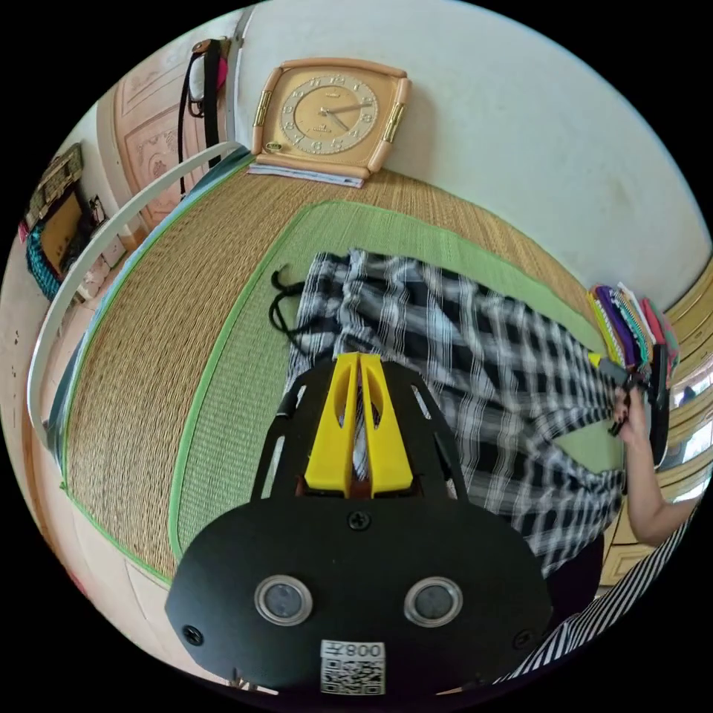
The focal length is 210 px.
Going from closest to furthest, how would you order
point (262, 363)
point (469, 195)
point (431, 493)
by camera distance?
point (431, 493)
point (262, 363)
point (469, 195)

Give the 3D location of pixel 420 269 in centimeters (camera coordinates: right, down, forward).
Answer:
(9.2, -14.3, 29.1)

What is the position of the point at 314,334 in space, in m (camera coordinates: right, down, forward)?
(-0.048, -0.031, 0.220)

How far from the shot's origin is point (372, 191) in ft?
1.225

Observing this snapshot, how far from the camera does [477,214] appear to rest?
45.0cm

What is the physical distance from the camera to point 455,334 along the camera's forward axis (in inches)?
10.24

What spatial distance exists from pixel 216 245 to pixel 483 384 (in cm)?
42.9

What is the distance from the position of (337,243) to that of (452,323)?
20.4 cm

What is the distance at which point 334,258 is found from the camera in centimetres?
26.4

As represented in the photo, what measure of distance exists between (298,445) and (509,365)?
31.4 centimetres

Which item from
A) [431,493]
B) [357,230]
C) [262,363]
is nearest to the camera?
[431,493]

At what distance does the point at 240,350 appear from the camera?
0.199 meters

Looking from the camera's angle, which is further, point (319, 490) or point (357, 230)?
point (357, 230)

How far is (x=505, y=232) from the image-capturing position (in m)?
0.457

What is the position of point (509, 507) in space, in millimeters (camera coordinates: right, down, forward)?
(187, 180, 183)

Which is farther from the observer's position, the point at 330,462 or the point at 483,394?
the point at 483,394

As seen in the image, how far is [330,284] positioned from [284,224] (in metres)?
0.155

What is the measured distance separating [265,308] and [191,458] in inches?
7.07

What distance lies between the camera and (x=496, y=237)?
424 millimetres

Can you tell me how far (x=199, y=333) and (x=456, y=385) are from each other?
0.306 m

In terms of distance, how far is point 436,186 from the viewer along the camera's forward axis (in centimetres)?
45.3

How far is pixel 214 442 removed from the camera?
16.2cm

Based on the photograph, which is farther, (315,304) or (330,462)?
(315,304)
